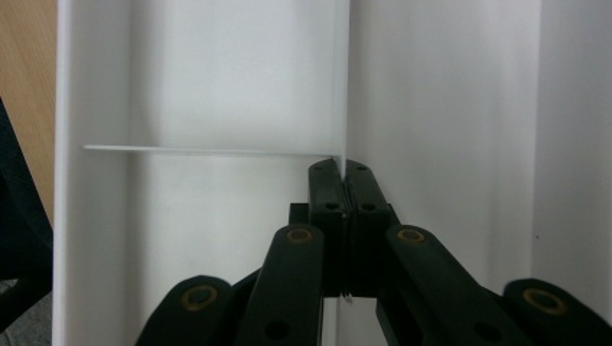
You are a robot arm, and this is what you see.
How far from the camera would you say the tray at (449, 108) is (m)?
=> 0.164
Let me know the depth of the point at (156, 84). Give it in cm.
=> 15.9
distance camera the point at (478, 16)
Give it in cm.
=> 16.3
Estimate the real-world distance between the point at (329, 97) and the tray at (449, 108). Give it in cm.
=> 6.3
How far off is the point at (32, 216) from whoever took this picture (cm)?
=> 30.0
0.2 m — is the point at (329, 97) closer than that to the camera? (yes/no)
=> Yes
